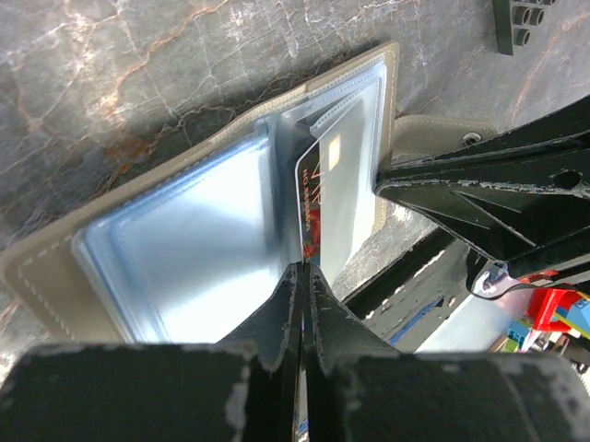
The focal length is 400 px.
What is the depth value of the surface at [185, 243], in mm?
131

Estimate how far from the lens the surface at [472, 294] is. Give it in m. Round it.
0.43

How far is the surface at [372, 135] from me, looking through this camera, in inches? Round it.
7

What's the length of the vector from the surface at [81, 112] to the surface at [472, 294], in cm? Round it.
43

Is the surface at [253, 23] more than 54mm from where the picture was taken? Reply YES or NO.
YES

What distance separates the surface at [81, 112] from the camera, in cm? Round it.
10

